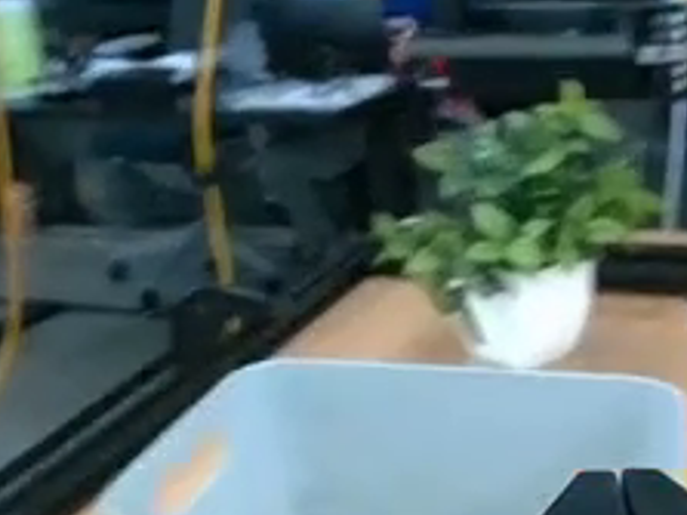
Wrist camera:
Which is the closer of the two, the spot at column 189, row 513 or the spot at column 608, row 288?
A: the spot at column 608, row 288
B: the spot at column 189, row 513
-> B
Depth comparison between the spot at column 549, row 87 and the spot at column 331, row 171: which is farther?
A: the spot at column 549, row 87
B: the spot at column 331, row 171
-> B
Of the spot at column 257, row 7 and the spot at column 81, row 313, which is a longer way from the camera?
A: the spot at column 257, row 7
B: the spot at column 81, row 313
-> B
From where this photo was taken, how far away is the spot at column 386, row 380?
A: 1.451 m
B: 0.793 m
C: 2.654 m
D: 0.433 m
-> D
